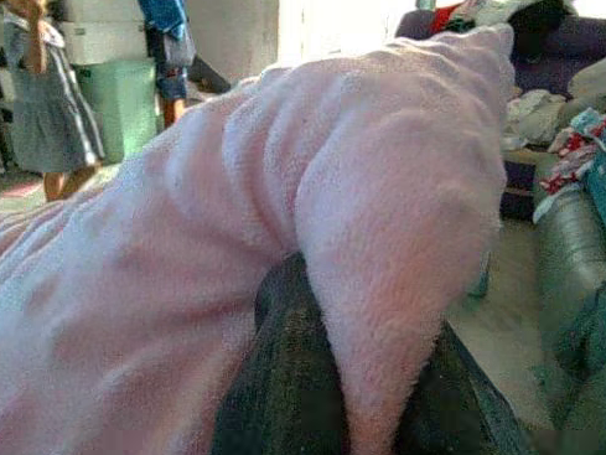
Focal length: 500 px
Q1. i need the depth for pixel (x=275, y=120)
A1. About 10.5 centimeters.

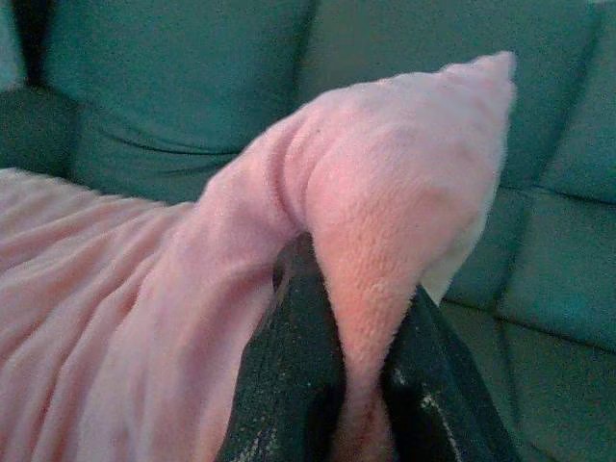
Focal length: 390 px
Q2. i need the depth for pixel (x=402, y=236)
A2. About 6.6 centimeters.

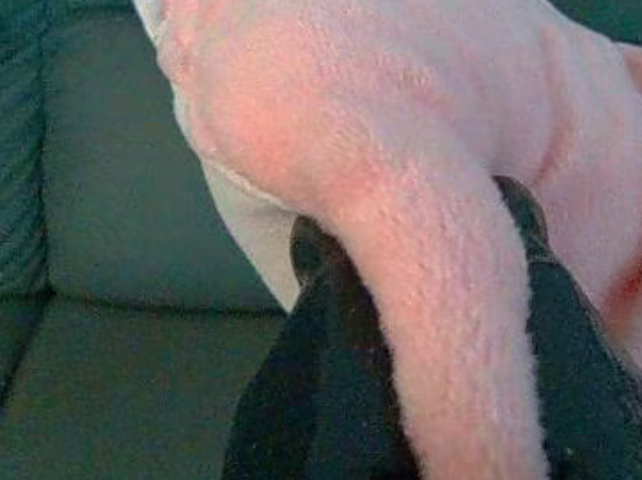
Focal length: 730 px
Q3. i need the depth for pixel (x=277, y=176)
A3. About 7.4 centimeters.

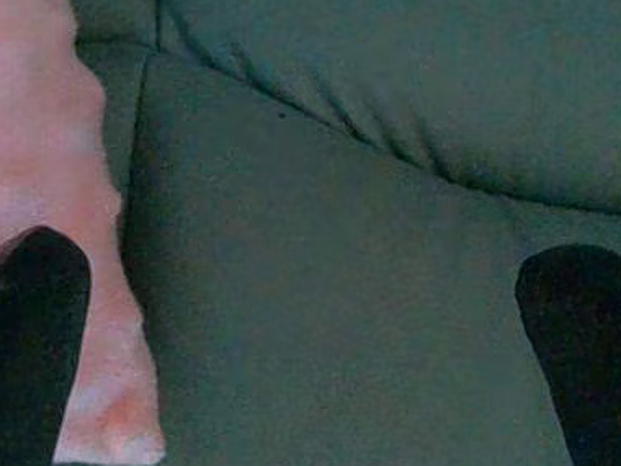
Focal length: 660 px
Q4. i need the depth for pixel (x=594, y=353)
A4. About 8.5 centimeters.

